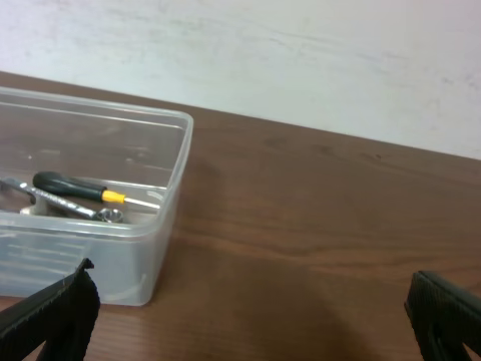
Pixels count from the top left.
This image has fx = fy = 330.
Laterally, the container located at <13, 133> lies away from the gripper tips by 27.2 centimeters left.
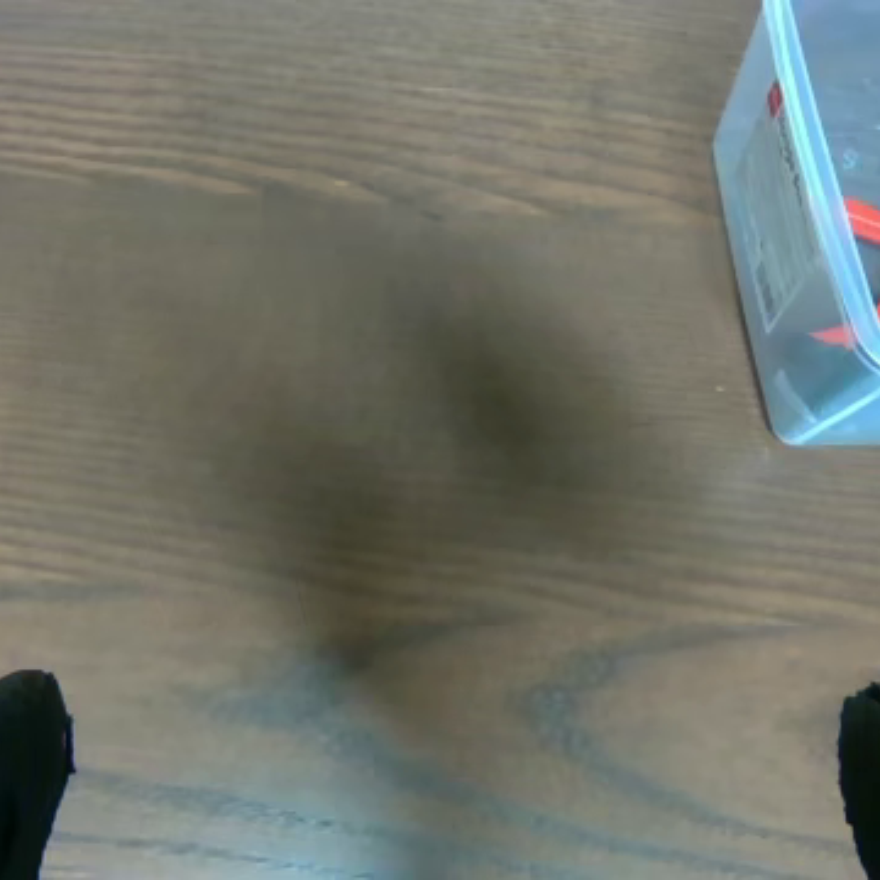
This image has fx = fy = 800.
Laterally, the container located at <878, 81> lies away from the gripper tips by 21.4 centimeters right.
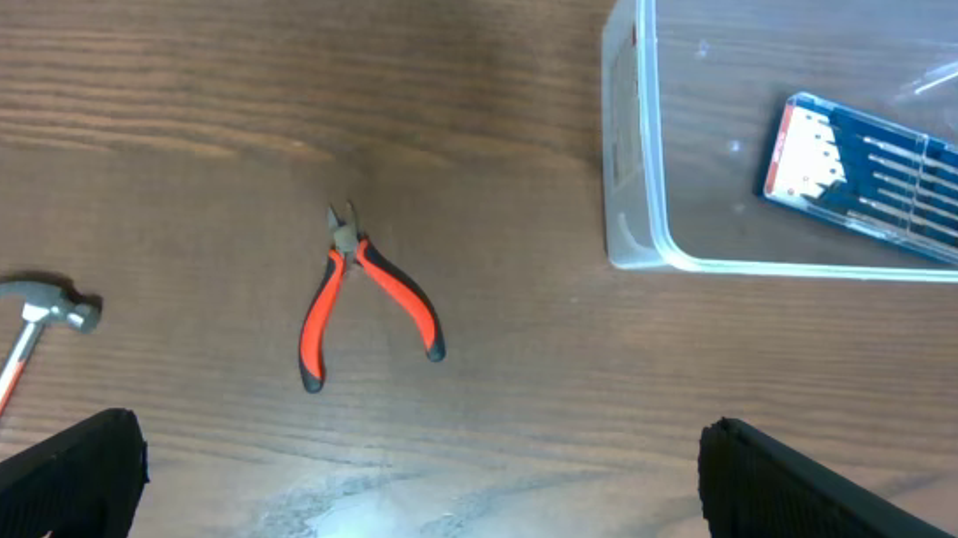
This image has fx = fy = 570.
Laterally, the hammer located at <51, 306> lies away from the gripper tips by 21.0 centimeters left.
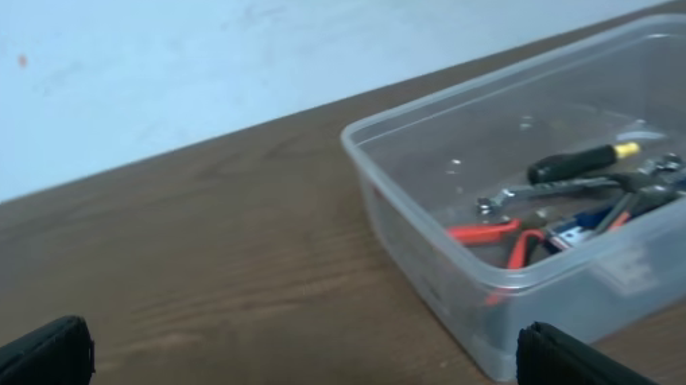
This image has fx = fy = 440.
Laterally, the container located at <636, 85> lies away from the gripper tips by 30.4 centimeters right.
